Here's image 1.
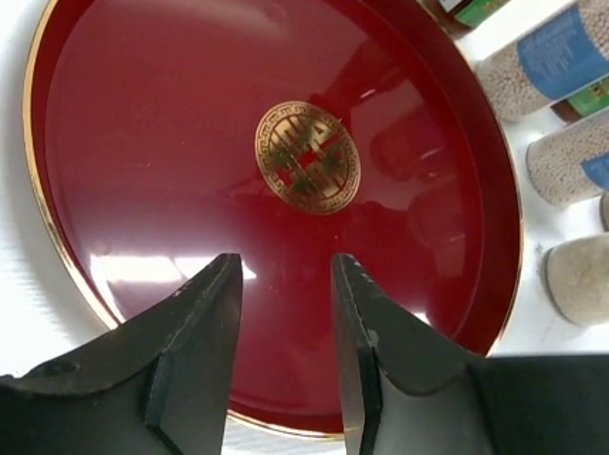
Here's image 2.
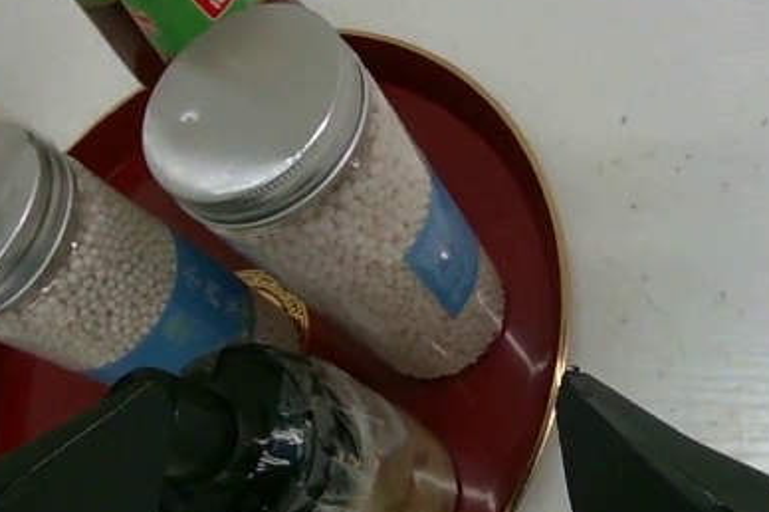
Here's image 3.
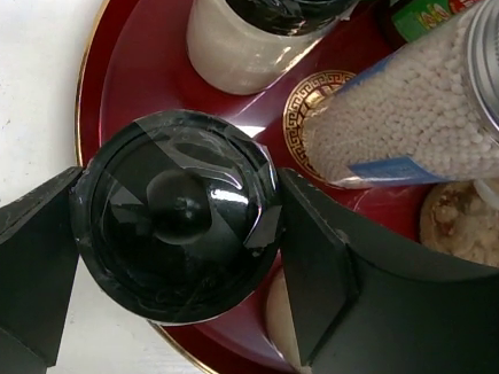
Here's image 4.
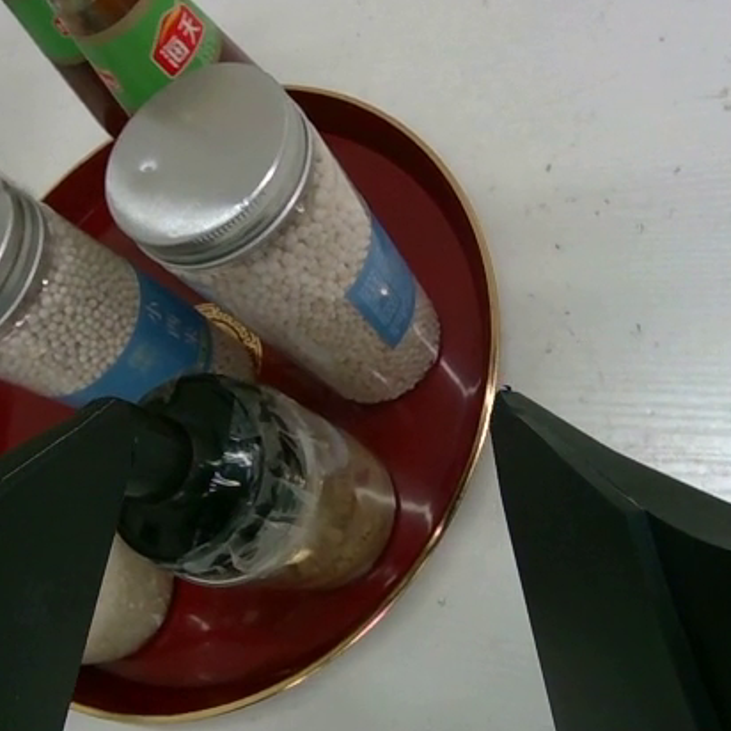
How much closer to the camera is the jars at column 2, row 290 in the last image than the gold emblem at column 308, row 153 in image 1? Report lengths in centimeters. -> 11.9
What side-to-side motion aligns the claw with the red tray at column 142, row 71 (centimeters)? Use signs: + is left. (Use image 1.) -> 7.7
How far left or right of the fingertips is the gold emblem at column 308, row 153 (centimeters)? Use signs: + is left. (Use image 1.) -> -0.9
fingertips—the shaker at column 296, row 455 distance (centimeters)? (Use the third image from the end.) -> 5.3
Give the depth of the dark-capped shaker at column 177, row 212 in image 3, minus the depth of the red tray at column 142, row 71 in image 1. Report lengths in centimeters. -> -17.5
